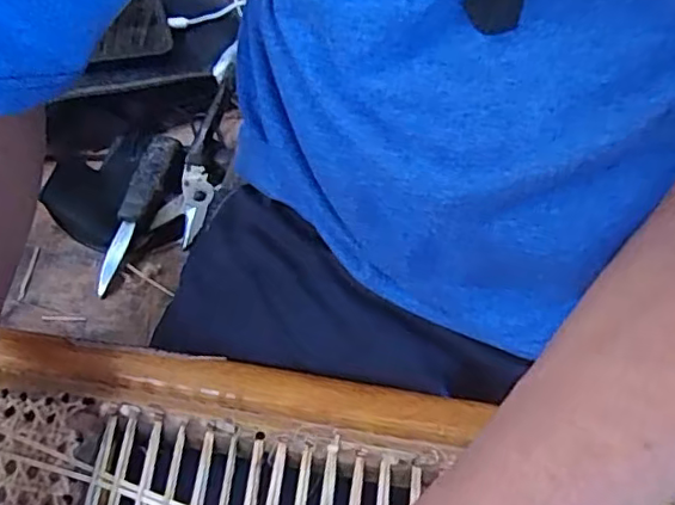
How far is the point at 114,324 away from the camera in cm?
44.3

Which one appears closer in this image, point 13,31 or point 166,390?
point 13,31

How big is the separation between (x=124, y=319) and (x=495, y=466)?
30.1cm

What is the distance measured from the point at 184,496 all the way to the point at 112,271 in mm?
197

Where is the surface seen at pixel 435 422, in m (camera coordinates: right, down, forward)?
(0.045, 0.085, 0.341)

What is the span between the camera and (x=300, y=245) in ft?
1.20

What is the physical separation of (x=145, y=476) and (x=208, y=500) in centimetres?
3.4

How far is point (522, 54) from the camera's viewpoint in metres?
0.26

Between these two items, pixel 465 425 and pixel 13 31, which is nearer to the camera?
pixel 13 31

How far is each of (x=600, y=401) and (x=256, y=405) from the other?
0.18m

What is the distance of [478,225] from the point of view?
0.28m

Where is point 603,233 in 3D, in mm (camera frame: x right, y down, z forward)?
(99, -7, 274)

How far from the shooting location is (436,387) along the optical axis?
36.6 cm

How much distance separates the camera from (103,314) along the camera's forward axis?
44.5 cm

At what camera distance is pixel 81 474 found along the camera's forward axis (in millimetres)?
314

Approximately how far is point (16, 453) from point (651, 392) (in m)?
0.28

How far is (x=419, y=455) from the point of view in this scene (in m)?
0.34

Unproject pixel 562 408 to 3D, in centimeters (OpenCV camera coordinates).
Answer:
(6.8, 4.9, 21.9)

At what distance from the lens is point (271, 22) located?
0.28 m

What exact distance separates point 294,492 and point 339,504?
2.3 cm
